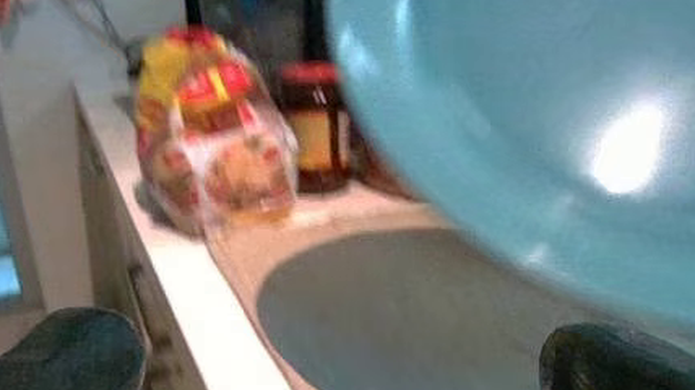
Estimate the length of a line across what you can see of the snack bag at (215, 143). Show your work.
True span ≈ 15.0 cm
Edge pixels: (195, 29), (230, 222)
Span in pixels = √((230 − 195)² + (222 − 29)²) = 196 px
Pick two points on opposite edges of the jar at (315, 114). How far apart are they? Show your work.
True span ≈ 10.7 cm
Edge pixels: (305, 63), (331, 190)
Span in pixels = √((331 − 305)² + (190 − 63)²) = 130 px
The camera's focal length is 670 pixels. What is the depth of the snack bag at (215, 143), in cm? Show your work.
Depth = focal length × true span / span in pixels = 670 × 15.0 / 196 = 51.3 cm
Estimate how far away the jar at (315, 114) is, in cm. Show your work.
Depth = focal length × true span / span in pixels = 670 × 10.7 / 130 = 55.1 cm
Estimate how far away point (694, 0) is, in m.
0.214
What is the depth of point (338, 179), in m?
0.565
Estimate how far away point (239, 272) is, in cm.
41.0
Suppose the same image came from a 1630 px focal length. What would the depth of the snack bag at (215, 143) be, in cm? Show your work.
Depth = focal length × true span / span in pixels = 1630 × 15.0 / 196 = 124.7 cm
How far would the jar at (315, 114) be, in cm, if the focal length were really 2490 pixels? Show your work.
Depth = focal length × true span / span in pixels = 2490 × 10.7 / 130 = 204.9 cm
